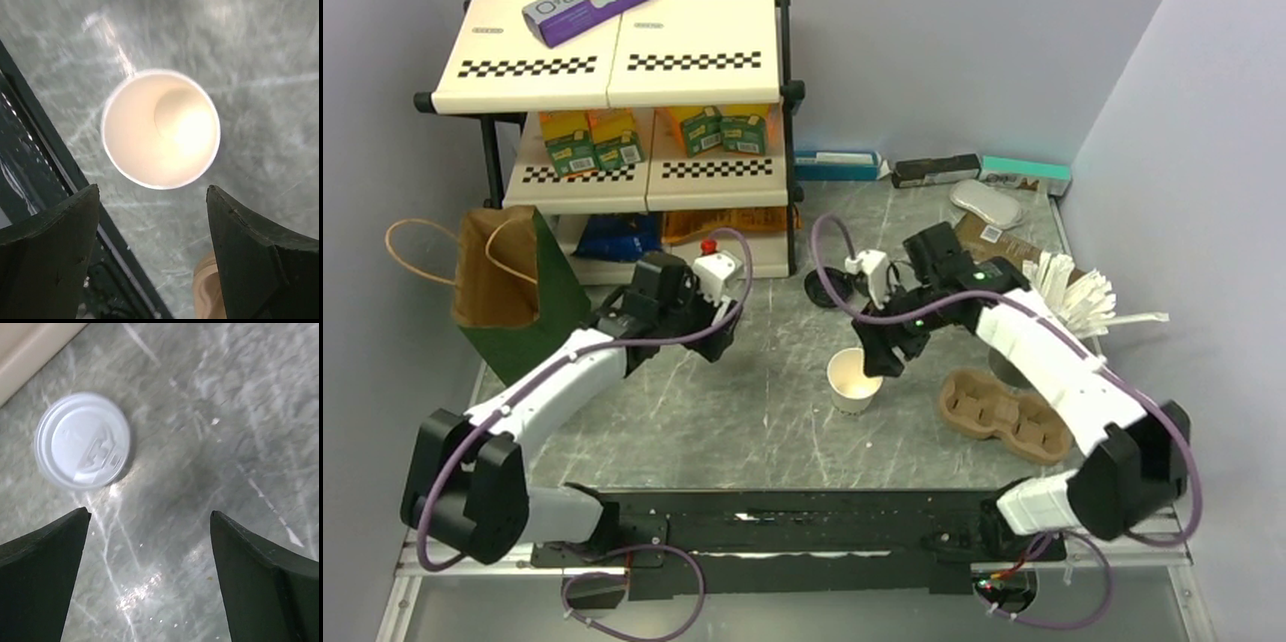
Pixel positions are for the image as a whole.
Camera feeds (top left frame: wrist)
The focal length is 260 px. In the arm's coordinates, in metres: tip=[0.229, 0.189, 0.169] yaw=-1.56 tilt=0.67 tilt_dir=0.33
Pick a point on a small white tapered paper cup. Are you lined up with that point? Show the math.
Small white tapered paper cup: at (161, 129)
Spot straight below the gripper: (191, 141)
Gap right in the picture ≈ -0.036 m
Gap up in the picture ≈ 0.012 m
Picture right, in the arm's axes = (cos(yaw), sin(yaw)) = (cos(-1.56), sin(-1.56)) = (0.011, -1.000)
Picture up, in the arm's axes = (-sin(yaw), cos(yaw)) = (1.000, 0.011)
Move = gap right × picture right + gap up × picture up = -0.036 × (0.011, -1.000) + 0.012 × (1.000, 0.011) = (0.012, 0.036) m
Goal = tip + move = (0.229, 0.189) + (0.012, 0.036) = (0.241, 0.225) m
Distance to move = √(0.012² + 0.036²) = 0.038 m
Lined up (within 0.02 m)? 0.038 ≥ 0.02, so no
